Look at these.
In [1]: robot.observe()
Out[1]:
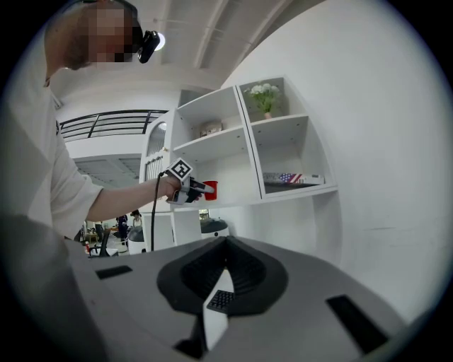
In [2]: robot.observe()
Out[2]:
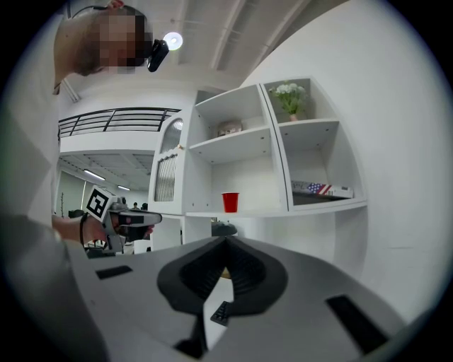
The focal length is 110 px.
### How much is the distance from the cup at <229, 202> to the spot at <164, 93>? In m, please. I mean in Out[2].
3.881 m.

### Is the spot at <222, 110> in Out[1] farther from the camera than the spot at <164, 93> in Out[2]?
No.

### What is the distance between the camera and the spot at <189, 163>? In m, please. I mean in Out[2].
0.510 m.

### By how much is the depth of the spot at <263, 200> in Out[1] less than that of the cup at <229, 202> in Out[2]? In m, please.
0.068 m.

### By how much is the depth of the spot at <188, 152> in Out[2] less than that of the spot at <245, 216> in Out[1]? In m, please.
0.719 m.

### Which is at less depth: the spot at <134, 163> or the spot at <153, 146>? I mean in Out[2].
The spot at <153, 146>.

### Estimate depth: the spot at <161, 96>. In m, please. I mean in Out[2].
2.363 m.

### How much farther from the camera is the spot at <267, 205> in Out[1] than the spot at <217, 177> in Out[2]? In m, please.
0.223 m.

